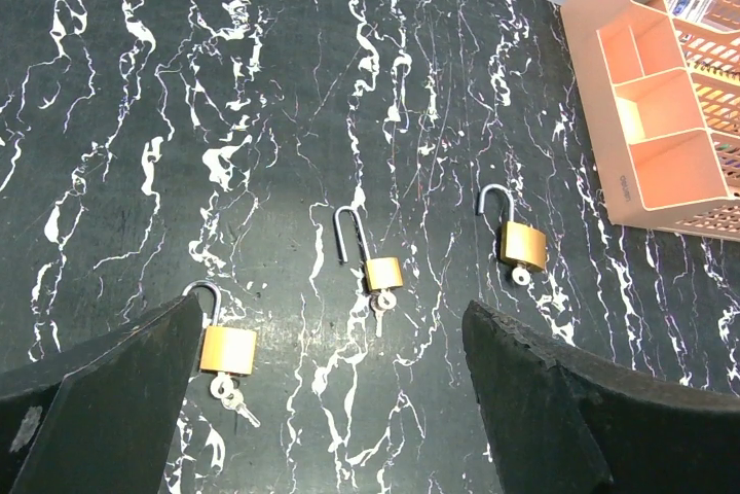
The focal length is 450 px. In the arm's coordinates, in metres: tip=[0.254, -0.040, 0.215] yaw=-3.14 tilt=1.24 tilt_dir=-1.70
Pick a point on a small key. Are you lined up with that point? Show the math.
Small key: at (232, 401)
Where the gripper would land if lowered straight down: (240, 358)
Gap right in the picture ≈ -0.002 m
Gap up in the picture ≈ -0.029 m
Picture right, in the arm's axes = (cos(yaw), sin(yaw)) = (cos(-3.14), sin(-3.14)) = (-1.000, -0.002)
Picture up, in the arm's axes = (-sin(yaw), cos(yaw)) = (0.002, -1.000)
Move = gap right · picture right + gap up · picture up = -0.002 · (-1.000, -0.002) + (-0.029) · (0.002, -1.000) = (0.002, 0.029) m
Goal = tip + move = (0.254, -0.040) + (0.002, 0.029) = (0.256, -0.011) m
Distance to move = √(0.002² + 0.029²) = 0.029 m
Lined up (within 0.02 m)? 0.029 ≥ 0.02, so no
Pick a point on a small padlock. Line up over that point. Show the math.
Small padlock: at (229, 342)
Where the gripper would land if lowered straight down: (240, 358)
Gap right in the picture ≈ -0.009 m
Gap up in the picture ≈ 0.011 m
Picture right, in the arm's axes = (cos(yaw), sin(yaw)) = (cos(-3.14), sin(-3.14)) = (-1.000, -0.002)
Picture up, in the arm's axes = (-sin(yaw), cos(yaw)) = (0.002, -1.000)
Move = gap right · picture right + gap up · picture up = -0.009 · (-1.000, -0.002) + 0.011 · (0.002, -1.000) = (0.009, -0.011) m
Goal = tip + move = (0.254, -0.040) + (0.009, -0.011) = (0.263, -0.051) m
Distance to move = √(0.009² + (-0.011)²) = 0.014 m
Lined up before the move (within 0.02 m)? 0.014 < 0.02, so yes
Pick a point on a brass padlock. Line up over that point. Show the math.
Brass padlock: at (523, 239)
Where the gripper would land if lowered straight down: (240, 358)
Gap right in the picture ≈ 0.266 m
Gap up in the picture ≈ 0.123 m
Picture right, in the arm's axes = (cos(yaw), sin(yaw)) = (cos(-3.14), sin(-3.14)) = (-1.000, -0.002)
Picture up, in the arm's axes = (-sin(yaw), cos(yaw)) = (0.002, -1.000)
Move = gap right · picture right + gap up · picture up = 0.266 · (-1.000, -0.002) + 0.123 · (0.002, -1.000) = (-0.266, -0.124) m
Goal = tip + move = (0.254, -0.040) + (-0.266, -0.124) = (-0.012, -0.164) m
Distance to move = √((-0.266)² + (-0.124)²) = 0.293 m
Lined up before the move (within 0.02 m)? 0.293 ≥ 0.02, so no
